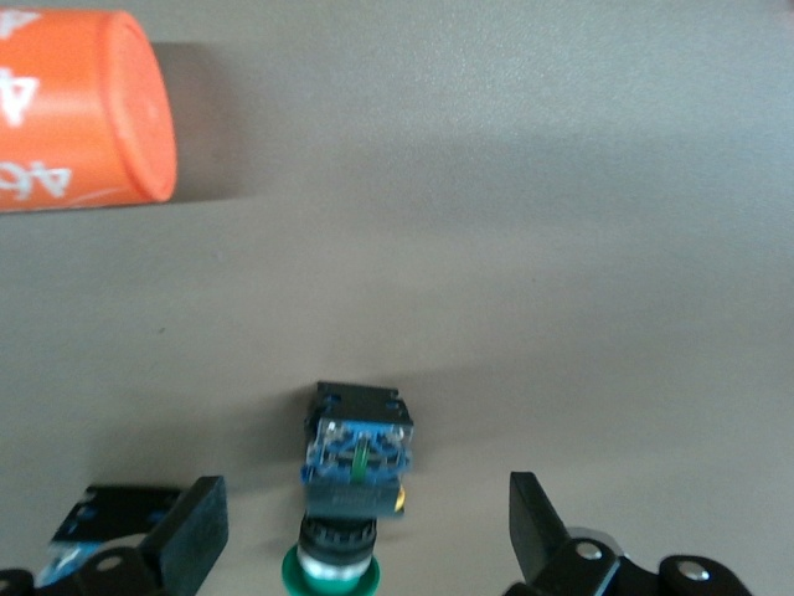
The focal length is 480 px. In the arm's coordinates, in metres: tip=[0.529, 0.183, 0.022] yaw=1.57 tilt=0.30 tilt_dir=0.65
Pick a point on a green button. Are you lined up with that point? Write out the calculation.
Green button: at (352, 471)
Where the gripper would land: (369, 476)
Gap right in the picture ≈ -0.006 m
Gap up in the picture ≈ 0.003 m
Picture right, in the arm's axes = (cos(yaw), sin(yaw)) = (cos(1.57), sin(1.57)) = (0.001, 1.000)
Picture up, in the arm's axes = (-sin(yaw), cos(yaw)) = (-1.000, 0.001)
Move = gap right × picture right + gap up × picture up = -0.006 × (0.001, 1.000) + 0.003 × (-1.000, 0.001) = (-0.003, -0.006) m
Goal = tip + move = (0.529, 0.183) + (-0.003, -0.006) = (0.526, 0.177) m
Distance to move = √((-0.003)² + (-0.006)²) = 0.007 m
Lined up (within 0.02 m)? 0.007 < 0.02, so yes
